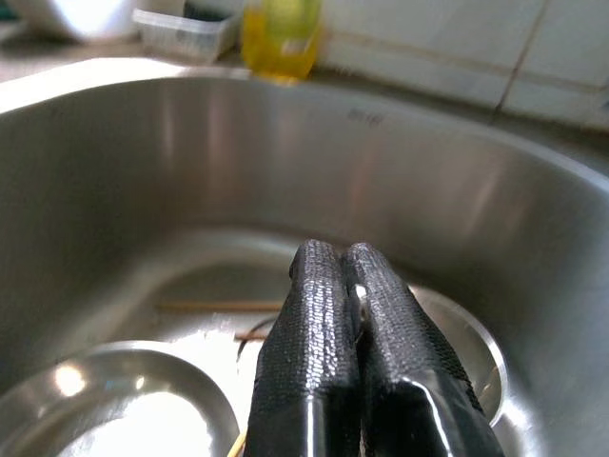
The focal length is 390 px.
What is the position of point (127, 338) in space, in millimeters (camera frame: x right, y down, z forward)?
(-159, 101, 346)

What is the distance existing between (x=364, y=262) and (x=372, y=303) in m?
0.015

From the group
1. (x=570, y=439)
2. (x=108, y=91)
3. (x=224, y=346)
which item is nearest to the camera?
(x=570, y=439)

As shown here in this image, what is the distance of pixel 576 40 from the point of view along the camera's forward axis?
1.090 feet

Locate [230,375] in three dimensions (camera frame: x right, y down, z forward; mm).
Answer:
(-64, 130, 336)

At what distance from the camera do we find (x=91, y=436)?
27.0cm

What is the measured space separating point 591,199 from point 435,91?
6.88 inches

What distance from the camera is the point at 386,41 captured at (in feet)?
1.244

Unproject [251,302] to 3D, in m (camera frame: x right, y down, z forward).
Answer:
(-0.056, 0.080, 0.406)

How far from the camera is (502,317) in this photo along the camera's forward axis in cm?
34.0

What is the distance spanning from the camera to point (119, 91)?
318mm

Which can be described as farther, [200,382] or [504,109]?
[504,109]

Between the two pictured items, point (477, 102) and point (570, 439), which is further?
point (477, 102)

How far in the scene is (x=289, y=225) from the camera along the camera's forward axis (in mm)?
442

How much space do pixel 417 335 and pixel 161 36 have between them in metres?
0.385

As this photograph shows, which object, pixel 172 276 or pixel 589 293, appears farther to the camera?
pixel 172 276

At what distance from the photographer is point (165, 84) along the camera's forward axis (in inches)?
13.37

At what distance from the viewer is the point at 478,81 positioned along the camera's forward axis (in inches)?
14.66

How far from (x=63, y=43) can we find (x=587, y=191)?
470 millimetres

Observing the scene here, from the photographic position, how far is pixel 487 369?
0.309m

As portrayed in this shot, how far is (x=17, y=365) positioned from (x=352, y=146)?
328 millimetres

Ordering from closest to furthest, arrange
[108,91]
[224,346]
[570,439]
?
[570,439], [108,91], [224,346]

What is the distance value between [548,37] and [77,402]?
1.571 feet
